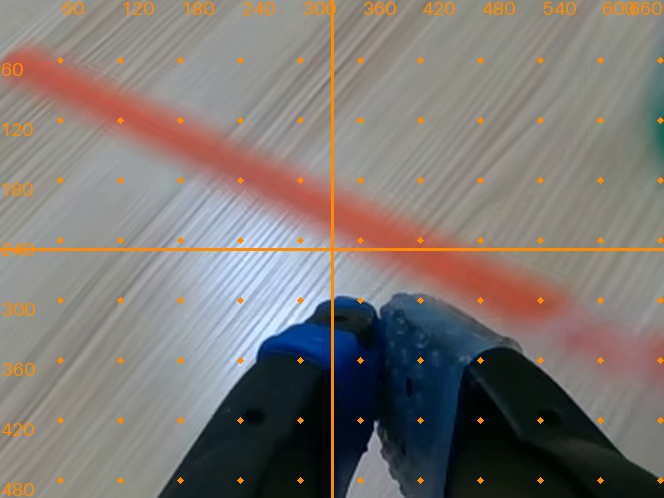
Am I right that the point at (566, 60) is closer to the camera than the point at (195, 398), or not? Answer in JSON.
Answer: {"result": false}
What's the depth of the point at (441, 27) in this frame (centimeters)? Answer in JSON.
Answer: {"result_cm": 36}
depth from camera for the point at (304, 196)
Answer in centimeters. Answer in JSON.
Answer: {"result_cm": 32}
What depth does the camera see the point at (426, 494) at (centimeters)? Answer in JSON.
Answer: {"result_cm": 11}
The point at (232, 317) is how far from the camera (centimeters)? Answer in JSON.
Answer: {"result_cm": 29}
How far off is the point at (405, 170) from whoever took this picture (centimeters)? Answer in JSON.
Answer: {"result_cm": 32}
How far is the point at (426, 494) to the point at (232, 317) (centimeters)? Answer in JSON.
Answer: {"result_cm": 20}
